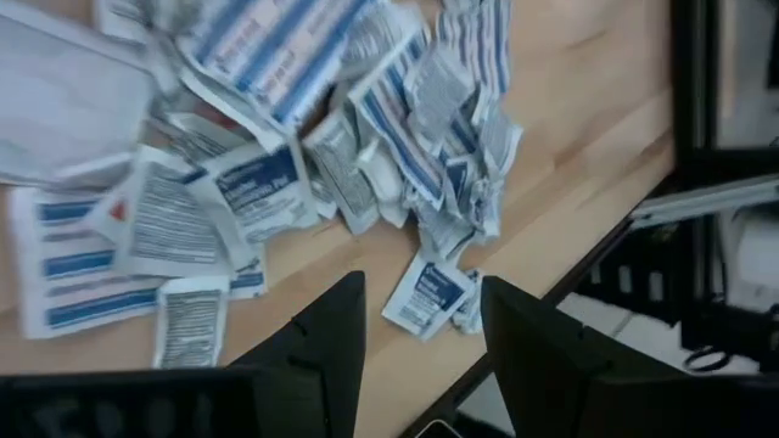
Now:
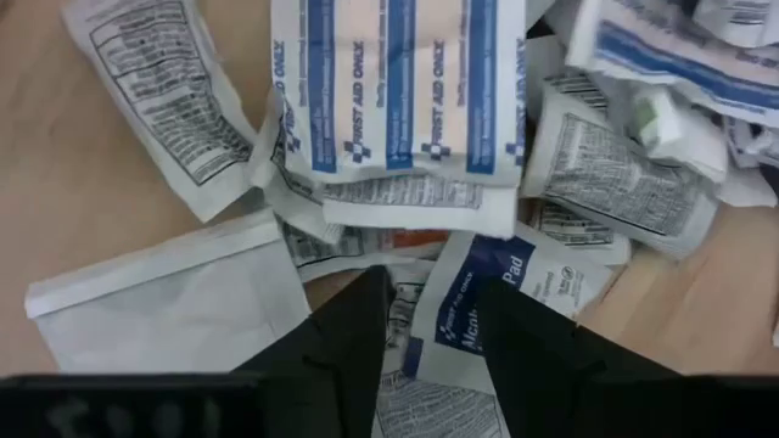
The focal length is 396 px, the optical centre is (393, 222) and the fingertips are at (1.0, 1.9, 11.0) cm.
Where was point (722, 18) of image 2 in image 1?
[417, 129]
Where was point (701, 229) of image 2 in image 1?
[368, 223]
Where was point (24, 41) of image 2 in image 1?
out of view
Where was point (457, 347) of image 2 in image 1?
[222, 193]
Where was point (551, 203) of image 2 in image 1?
[312, 160]
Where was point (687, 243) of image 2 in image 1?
[360, 226]
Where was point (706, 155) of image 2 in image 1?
[386, 185]
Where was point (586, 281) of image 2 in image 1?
[305, 215]
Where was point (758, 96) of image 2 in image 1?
[421, 176]
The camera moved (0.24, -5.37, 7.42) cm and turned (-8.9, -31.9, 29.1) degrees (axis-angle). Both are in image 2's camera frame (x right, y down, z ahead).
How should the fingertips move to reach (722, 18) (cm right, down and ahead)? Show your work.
Match in image 1: (417, 129)
Lens distortion: small
Without the rotation = (417, 129) rotated by (8.9, 31.9, -29.1) degrees = (586, -25)
Disparity in x = 586 - 722 = -136 px
Pixels from centre = 586 - 393 = 193 px
Depth = (focal length * move right - pixels from centre * move ahead) / disparity = (396 * 0.24 - 193 * 7.42) / (-136) = (95.04 - 1432.06) / (-136) = -1337.02 / (-136) = 9.8 cm
Right of the camera: about 8.3 cm
Down from the camera: about -5.2 cm
Offset = (right, down, depth) - fingertips = (8.3, -5.2, 9.8) - (1.0, 1.9, 11.0) = (7.3, -7.1, -1.2) cm
Is that point where the fingertips would close? no
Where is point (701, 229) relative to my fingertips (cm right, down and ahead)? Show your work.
Match in image 1: (368, 223)
Lens distortion: small
Without the rotation = (368, 223) rotated by (8.9, 31.9, -29.1) degrees = (584, 111)
Disparity in y = 111 - 229 = -118 px
Pixels from centre = 111 - 222 = -111 px
Depth = (focal length * move down - pixels from centre * move ahead) / disparity = (396 * (-5.37) - (-111) * 7.42) / (-118) = (-2126.52 - (-823.62)) / (-118) = -1302.9 / (-118) = 11.0 cm
Right of the camera: about 8.7 cm
Down from the camera: about 0.2 cm
Offset = (right, down, depth) - fingertips = (8.7, 0.2, 11.0) - (1.0, 1.9, 11.0) = (7.7, -1.7, 0.0) cm
Is that point where the fingertips would close? no
